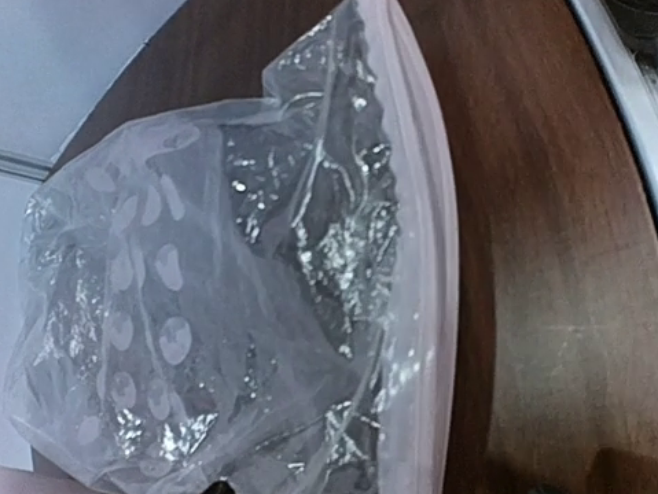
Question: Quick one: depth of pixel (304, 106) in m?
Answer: 0.197m

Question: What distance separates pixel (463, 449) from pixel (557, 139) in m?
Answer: 0.105m

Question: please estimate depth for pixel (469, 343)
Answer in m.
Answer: 0.141m

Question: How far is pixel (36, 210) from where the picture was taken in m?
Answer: 0.310m

